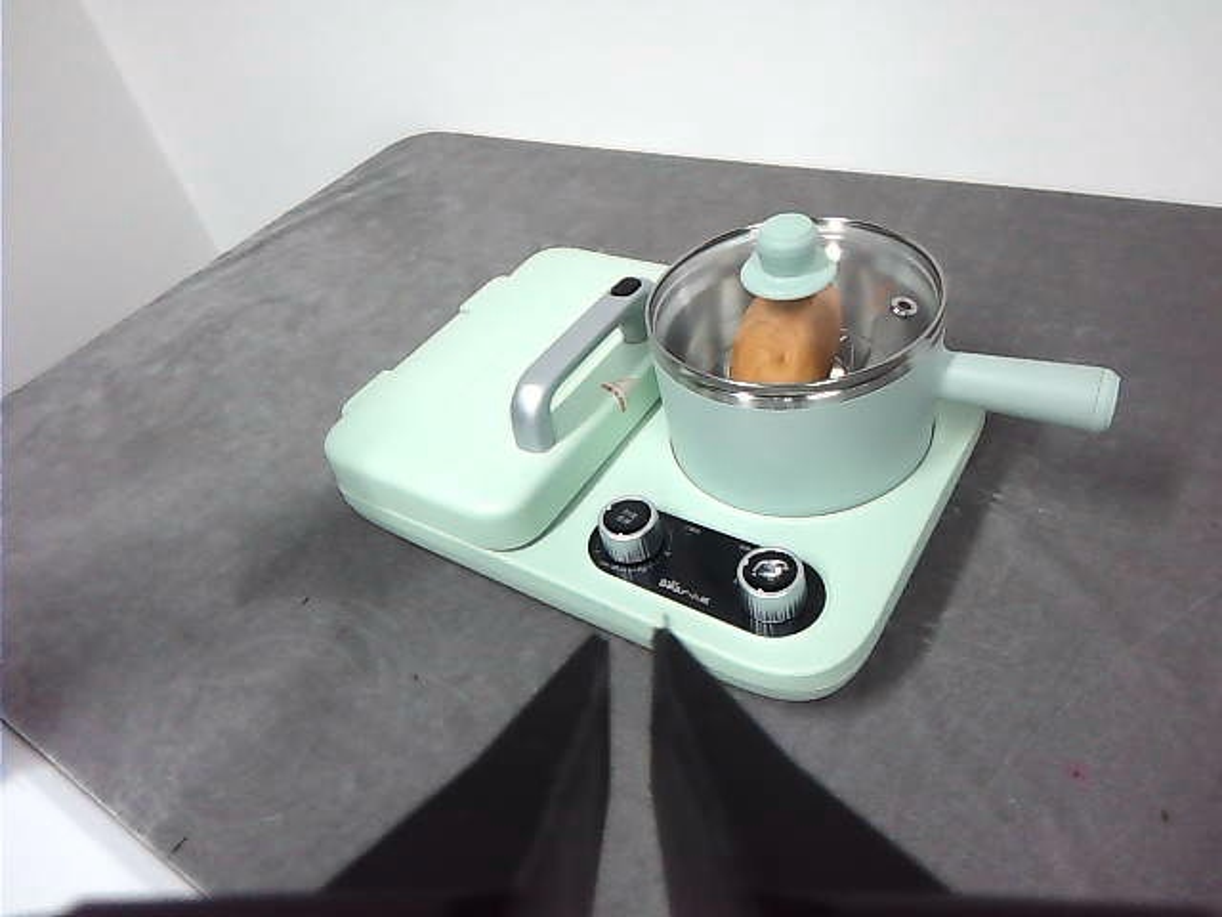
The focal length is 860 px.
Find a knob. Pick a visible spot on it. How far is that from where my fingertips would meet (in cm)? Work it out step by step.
Where the fingertips would meet: pixel (633, 662), depth ≈ 12.3 cm
Knob: pixel (631, 524), depth ≈ 45.8 cm
Ahead = object depth - fingertip depth = 45.8 - 12.3 = 33.5 cm
Right of the fingertips ≈ 0.2 cm
Down from the fingertips ≈ 0.7 cm
Distance = sqrt(ahead^2 + right^2 + down^2) = sqrt(33.5^2 + 0.2^2 + 0.7^2) = 33.5 cm
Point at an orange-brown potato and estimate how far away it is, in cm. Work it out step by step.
Position in the image: (787, 342)
Edge pixels: (737, 335), (839, 335)
Size in the image = 839 - 737 = 102 px
Actual size ≈ 5.5 cm
Distance from the camera = focal length * actual size / size in the image = 860 * 5.5 / 102 = 46.4 cm
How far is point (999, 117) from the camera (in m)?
0.75
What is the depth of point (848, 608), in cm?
41.9
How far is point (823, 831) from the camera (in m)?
0.07
